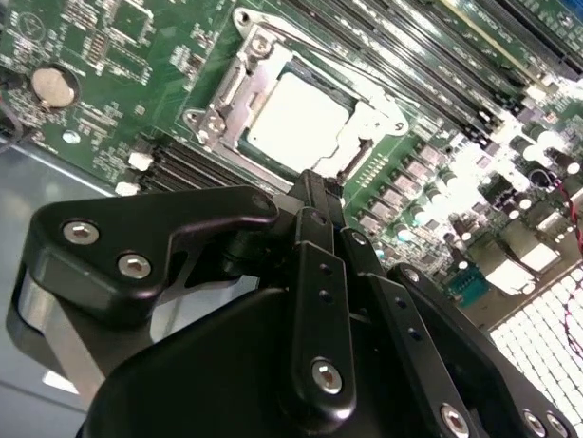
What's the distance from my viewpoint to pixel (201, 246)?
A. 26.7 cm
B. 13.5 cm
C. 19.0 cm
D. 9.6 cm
D
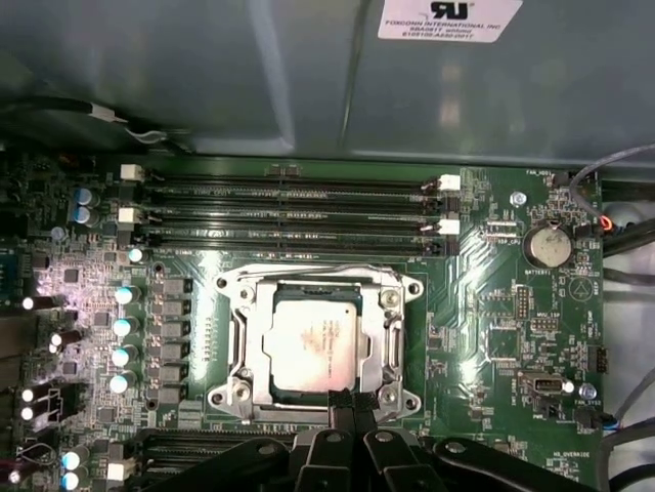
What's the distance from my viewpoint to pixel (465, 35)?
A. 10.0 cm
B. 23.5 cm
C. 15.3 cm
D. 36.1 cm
A
